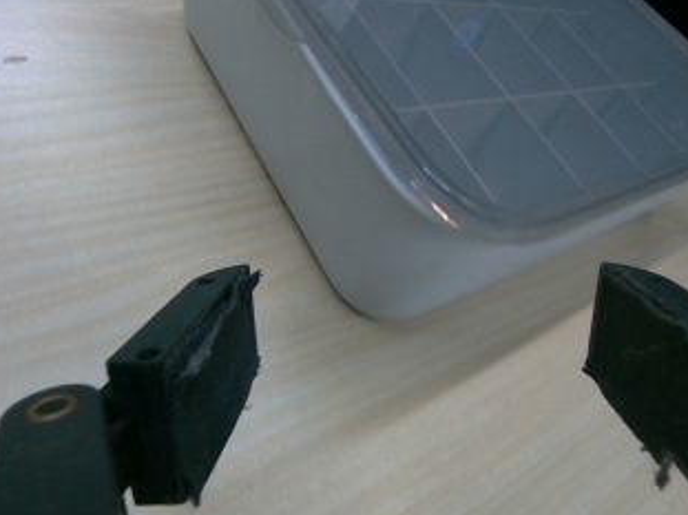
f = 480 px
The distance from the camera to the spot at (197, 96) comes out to 25.1 cm.
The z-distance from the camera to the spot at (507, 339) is 23.2 cm.
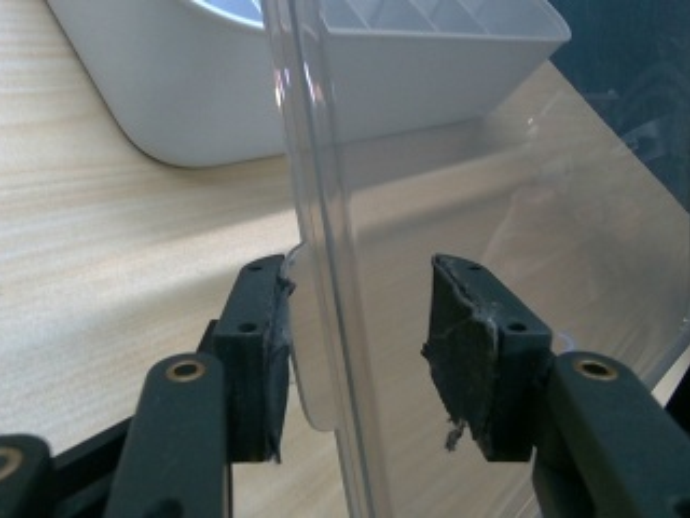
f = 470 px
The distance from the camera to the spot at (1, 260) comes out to 14.6 cm.
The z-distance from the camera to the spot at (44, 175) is 16.9 cm.
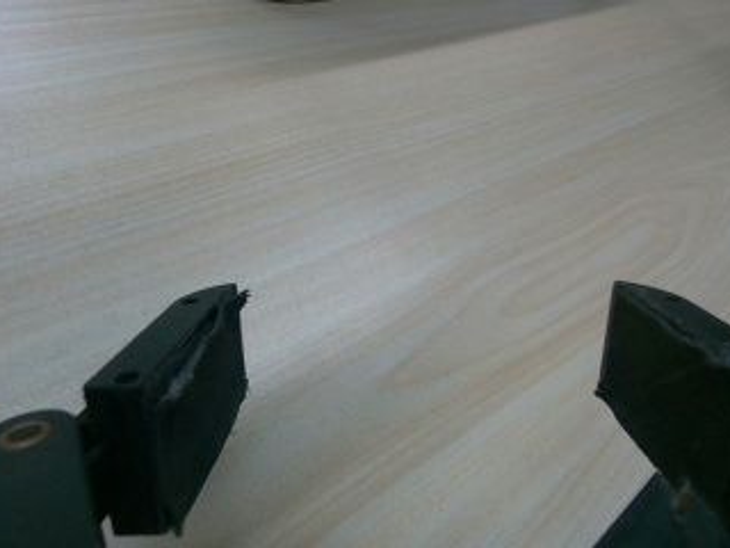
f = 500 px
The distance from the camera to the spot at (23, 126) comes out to 14.3 cm.
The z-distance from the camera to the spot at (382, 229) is 16.4 cm.
